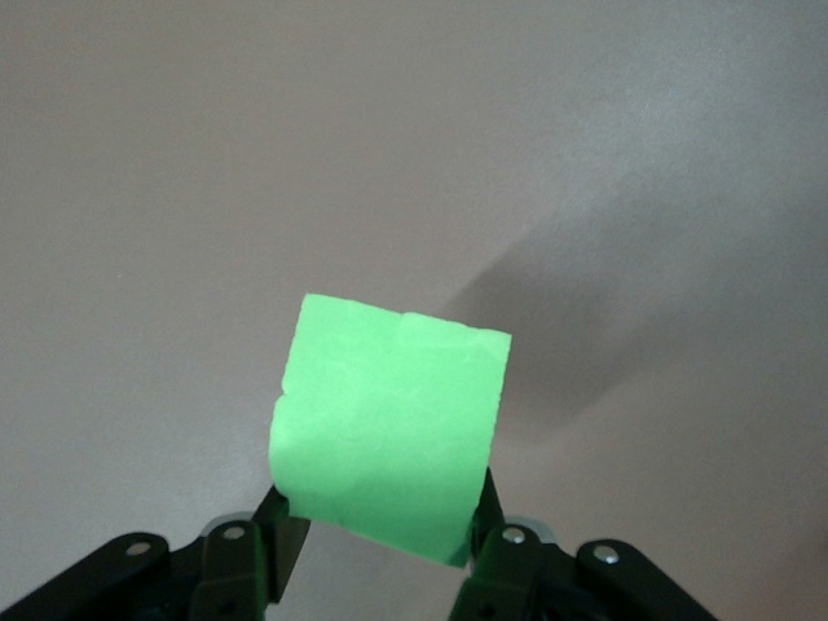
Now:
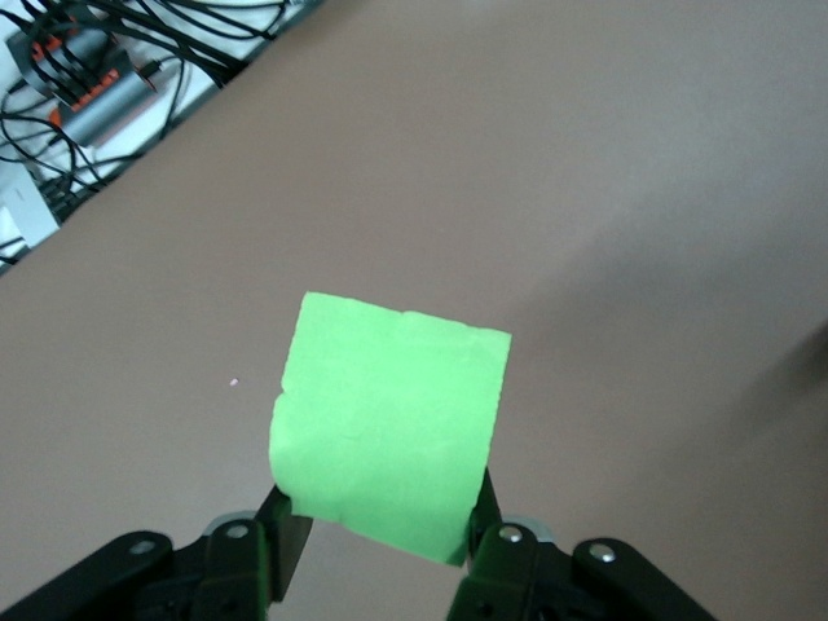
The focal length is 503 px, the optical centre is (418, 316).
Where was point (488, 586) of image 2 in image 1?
on the gripper
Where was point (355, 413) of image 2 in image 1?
moved
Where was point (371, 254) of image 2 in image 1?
[28, 308]
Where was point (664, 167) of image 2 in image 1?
[438, 177]
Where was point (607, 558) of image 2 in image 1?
on the gripper
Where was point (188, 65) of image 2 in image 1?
out of view
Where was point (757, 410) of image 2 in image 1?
hidden
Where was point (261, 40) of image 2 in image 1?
out of view
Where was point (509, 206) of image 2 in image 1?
[212, 238]
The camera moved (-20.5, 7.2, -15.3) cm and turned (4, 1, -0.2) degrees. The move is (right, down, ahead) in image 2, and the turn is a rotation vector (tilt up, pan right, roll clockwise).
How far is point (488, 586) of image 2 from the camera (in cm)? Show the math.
Match in image 1: it moves with the camera, so can't triangulate
Depth by eye ≈ 9.0 cm
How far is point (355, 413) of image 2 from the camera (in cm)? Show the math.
Match in image 1: it moved, so can't triangulate
Depth by eye ≈ 13.0 cm
